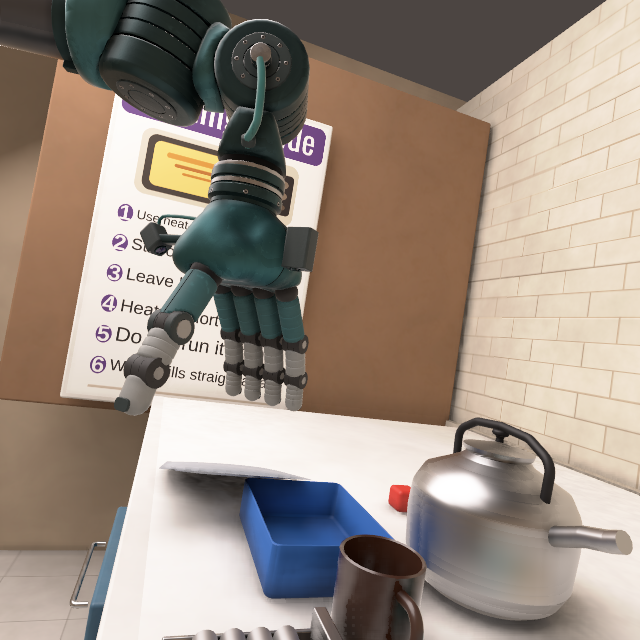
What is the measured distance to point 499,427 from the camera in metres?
0.602

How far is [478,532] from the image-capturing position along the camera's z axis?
1.664ft

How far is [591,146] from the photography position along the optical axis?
66.62 inches

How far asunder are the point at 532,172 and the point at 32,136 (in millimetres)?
2281

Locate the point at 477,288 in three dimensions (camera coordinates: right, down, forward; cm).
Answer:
(77.5, -15.5, 219.6)

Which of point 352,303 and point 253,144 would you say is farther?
point 352,303

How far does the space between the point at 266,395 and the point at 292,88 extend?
256 millimetres

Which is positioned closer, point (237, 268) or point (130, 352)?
point (237, 268)

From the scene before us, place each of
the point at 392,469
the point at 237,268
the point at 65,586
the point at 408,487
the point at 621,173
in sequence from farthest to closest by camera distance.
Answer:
the point at 65,586 > the point at 621,173 > the point at 392,469 > the point at 408,487 > the point at 237,268

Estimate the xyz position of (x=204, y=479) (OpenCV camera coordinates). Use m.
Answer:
(-0.215, 0.297, 0.832)

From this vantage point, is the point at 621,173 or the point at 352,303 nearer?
the point at 621,173

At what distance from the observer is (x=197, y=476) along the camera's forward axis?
843 millimetres

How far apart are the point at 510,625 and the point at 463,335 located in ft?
5.971

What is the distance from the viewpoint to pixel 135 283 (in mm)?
1691

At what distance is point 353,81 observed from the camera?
2.034 metres

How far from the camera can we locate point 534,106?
202.4 centimetres

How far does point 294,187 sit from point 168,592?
1648 mm

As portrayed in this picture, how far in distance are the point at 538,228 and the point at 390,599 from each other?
5.983 feet

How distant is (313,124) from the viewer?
1.910m

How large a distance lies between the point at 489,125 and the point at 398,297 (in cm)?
102.2

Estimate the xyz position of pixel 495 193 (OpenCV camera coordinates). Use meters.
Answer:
(0.859, -0.619, 2.185)

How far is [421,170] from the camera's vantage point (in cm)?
214.7

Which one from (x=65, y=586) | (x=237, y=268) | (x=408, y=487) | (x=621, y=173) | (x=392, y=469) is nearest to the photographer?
(x=237, y=268)
